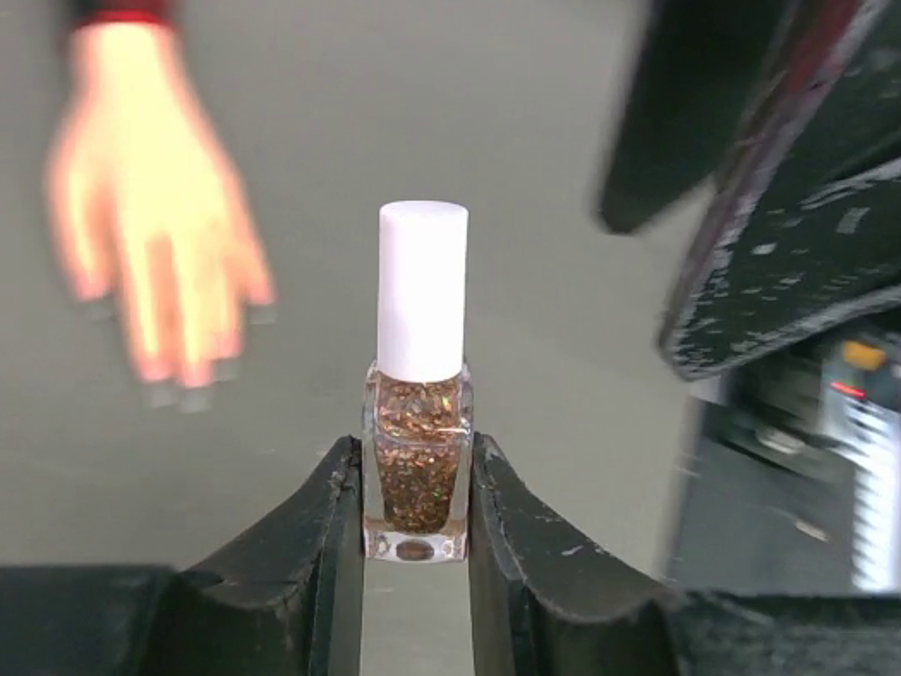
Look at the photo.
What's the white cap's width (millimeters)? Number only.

15

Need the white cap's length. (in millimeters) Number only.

31

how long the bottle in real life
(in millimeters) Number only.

66

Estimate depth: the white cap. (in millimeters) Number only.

110

